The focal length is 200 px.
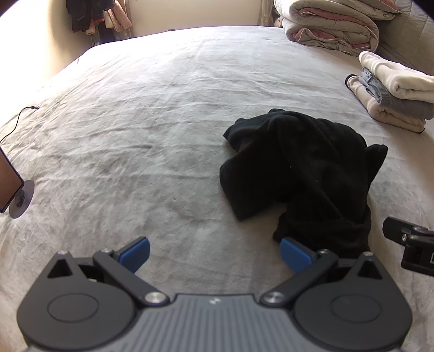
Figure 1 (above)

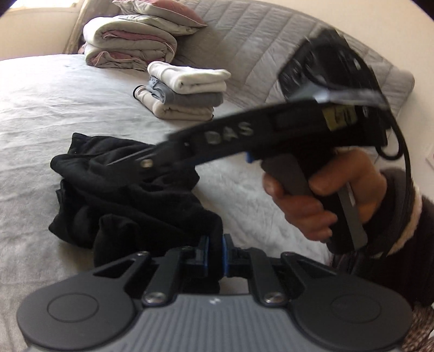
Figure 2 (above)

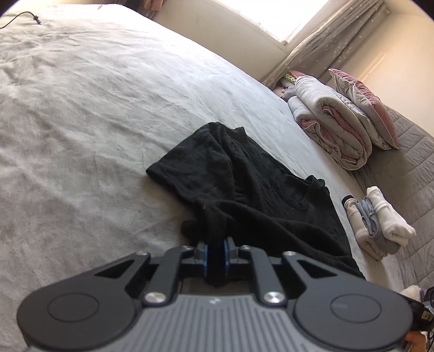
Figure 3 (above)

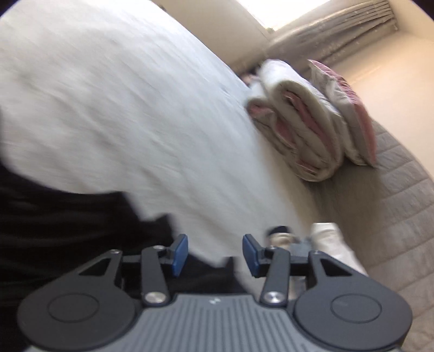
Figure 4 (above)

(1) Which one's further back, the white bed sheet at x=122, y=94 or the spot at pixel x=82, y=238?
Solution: the white bed sheet at x=122, y=94
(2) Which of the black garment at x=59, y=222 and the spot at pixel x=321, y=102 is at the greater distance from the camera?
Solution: the spot at pixel x=321, y=102
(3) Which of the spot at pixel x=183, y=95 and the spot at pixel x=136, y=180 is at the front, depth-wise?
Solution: the spot at pixel x=136, y=180
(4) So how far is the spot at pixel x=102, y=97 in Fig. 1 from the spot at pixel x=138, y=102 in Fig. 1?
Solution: 15.7 cm
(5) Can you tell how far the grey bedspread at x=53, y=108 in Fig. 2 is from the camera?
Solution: 32.3 cm
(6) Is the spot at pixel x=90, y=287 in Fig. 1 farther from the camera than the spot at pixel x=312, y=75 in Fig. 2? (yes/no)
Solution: no
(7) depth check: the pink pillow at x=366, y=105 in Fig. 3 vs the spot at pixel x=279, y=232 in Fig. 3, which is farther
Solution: the pink pillow at x=366, y=105 in Fig. 3
